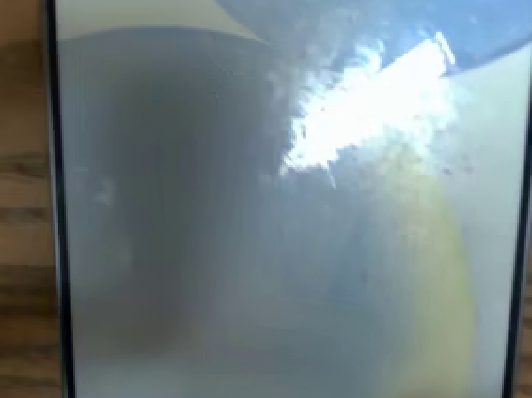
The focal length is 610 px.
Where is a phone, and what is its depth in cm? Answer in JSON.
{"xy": [296, 76], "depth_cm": 9.2}
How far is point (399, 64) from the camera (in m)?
0.09
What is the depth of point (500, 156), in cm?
9.5
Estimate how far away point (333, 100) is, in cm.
9.3
